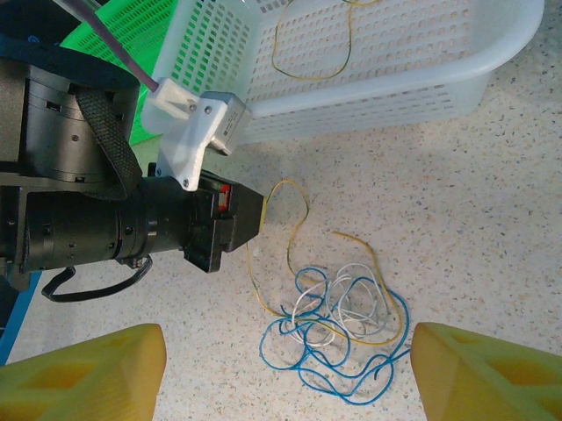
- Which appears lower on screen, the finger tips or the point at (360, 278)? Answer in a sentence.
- The finger tips are lower in the frame.
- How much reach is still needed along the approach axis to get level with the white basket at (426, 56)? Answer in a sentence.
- The fingertips would draw even with the white basket at (426, 56) after a forward move of 284 mm.
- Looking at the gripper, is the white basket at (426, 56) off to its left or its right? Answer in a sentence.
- Compared with the jaws, the white basket at (426, 56) is off to the right.
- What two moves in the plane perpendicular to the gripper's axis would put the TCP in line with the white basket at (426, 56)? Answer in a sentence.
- It's 132 mm right and 63 mm up in the gripper's frame.
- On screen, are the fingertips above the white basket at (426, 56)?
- No.
